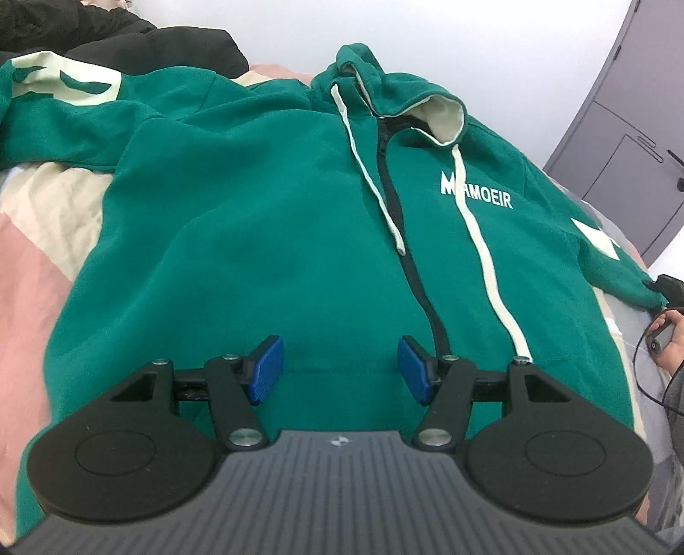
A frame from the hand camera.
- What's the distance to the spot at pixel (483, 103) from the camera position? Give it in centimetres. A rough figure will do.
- Around 125 cm
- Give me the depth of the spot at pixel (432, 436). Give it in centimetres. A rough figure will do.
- Around 6 cm
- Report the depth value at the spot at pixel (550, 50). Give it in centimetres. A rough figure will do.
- Around 96 cm
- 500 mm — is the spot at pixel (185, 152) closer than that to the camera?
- Yes
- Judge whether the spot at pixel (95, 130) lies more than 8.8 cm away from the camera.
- Yes
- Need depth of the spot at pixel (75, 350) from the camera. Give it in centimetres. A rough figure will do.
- Around 11 cm
